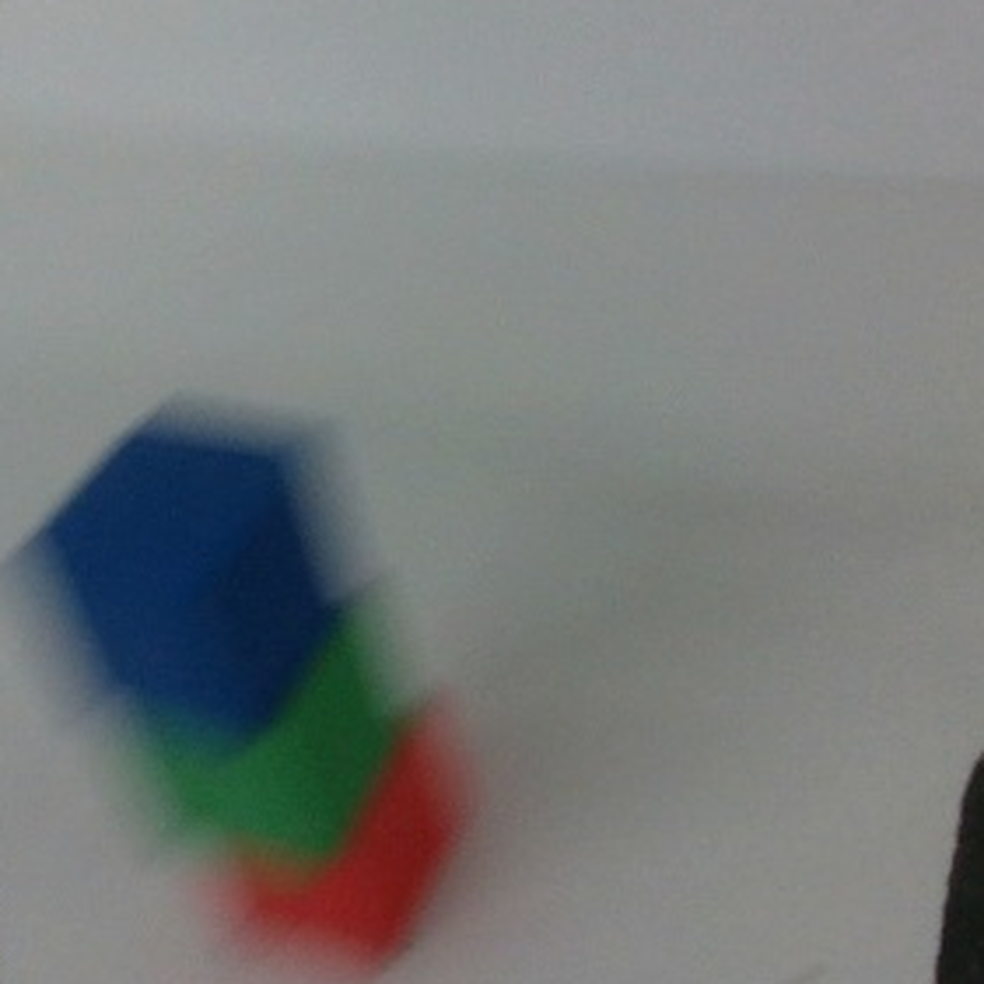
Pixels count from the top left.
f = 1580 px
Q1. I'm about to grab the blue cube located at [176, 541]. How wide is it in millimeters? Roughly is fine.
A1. Best guess: 65 mm.

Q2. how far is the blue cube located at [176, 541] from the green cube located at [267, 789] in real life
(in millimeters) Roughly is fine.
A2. 75 mm

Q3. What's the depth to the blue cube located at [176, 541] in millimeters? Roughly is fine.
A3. Around 341 mm.

